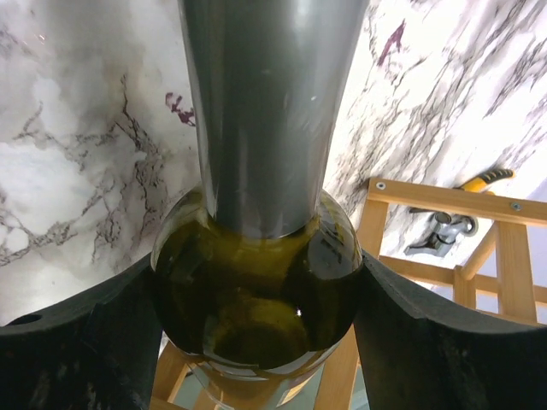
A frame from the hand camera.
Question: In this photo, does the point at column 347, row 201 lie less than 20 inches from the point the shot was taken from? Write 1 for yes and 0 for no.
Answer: 1

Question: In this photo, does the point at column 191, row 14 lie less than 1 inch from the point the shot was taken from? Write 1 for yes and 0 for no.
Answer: 0

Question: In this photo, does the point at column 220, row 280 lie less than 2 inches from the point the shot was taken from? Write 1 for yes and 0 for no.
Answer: 0

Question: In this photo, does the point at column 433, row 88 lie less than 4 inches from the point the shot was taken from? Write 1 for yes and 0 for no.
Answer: 0

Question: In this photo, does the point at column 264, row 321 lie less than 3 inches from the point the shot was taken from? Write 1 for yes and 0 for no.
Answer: 0

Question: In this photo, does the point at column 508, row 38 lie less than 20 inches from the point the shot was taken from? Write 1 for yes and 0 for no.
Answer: 1

